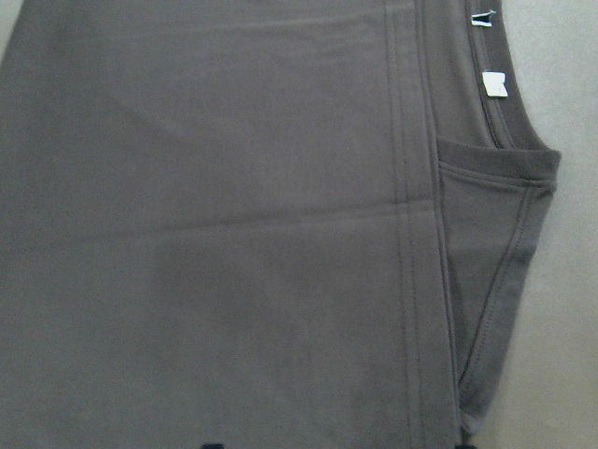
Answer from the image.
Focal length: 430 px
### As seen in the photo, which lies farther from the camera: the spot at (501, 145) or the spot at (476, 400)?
the spot at (501, 145)

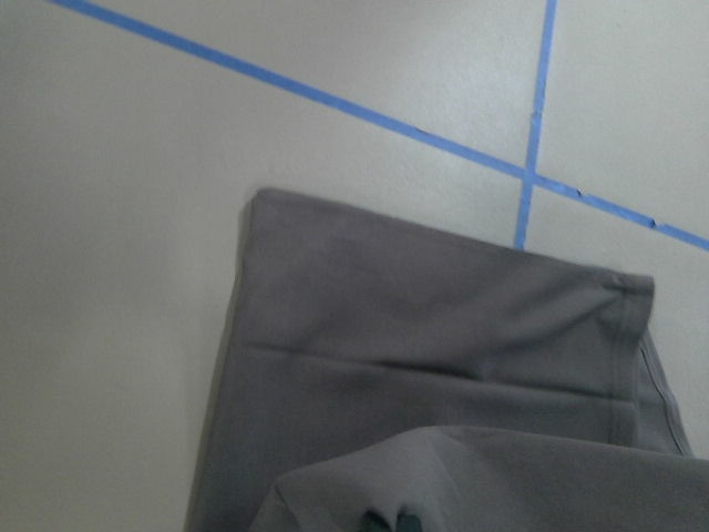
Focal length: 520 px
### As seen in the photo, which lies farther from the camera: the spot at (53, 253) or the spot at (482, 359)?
the spot at (482, 359)

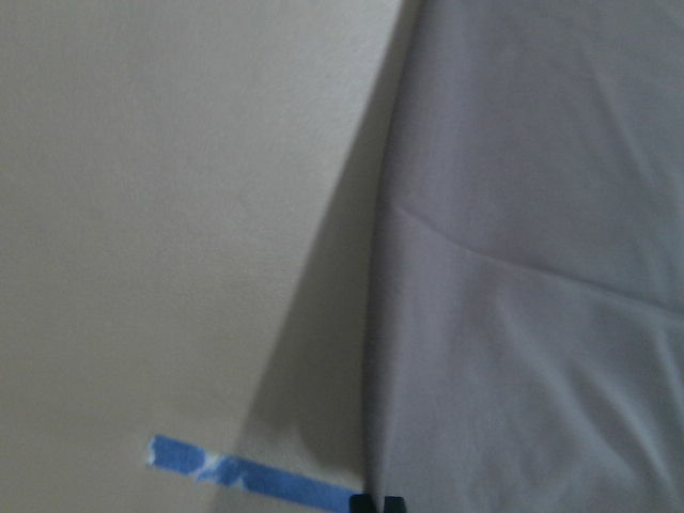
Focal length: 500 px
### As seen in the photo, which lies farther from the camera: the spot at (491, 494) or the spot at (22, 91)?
the spot at (491, 494)

